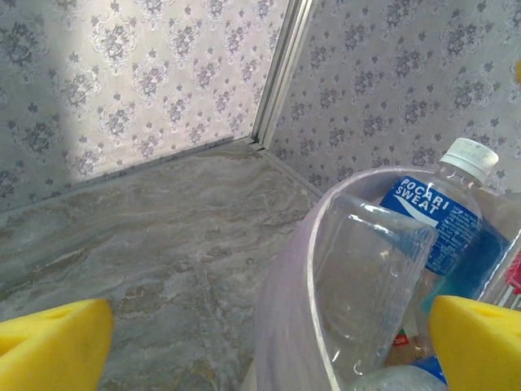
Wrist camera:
width across the white cap near (467, 155): 2.0cm
the white cap near (467, 155) z-depth: 21.1cm
